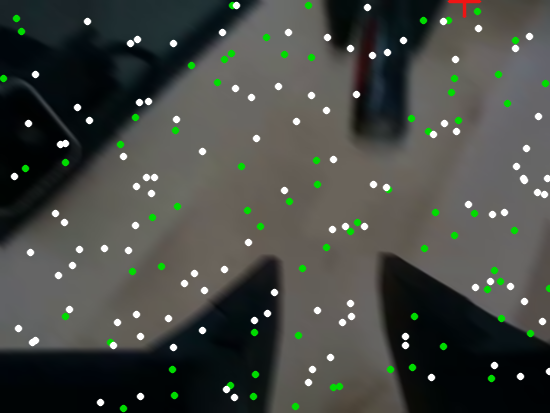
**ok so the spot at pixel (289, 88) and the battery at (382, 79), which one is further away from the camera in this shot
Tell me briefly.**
Looks like the spot at pixel (289, 88).

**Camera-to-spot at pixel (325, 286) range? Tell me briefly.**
Roughly 15 cm.

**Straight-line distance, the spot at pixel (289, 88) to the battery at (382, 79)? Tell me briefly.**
Best guess: 14 cm.

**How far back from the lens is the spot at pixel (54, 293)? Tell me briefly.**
The camera is 15 cm from the spot at pixel (54, 293).

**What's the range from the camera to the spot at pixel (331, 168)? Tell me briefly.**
It's about 17 cm away.

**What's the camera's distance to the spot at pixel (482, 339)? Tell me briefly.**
Its depth is about 6 cm.

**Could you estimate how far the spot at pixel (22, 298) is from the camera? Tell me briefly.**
About 15 cm from the camera.

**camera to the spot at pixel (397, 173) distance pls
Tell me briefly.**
17 cm.

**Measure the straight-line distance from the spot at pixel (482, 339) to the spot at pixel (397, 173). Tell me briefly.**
I get 12 cm.

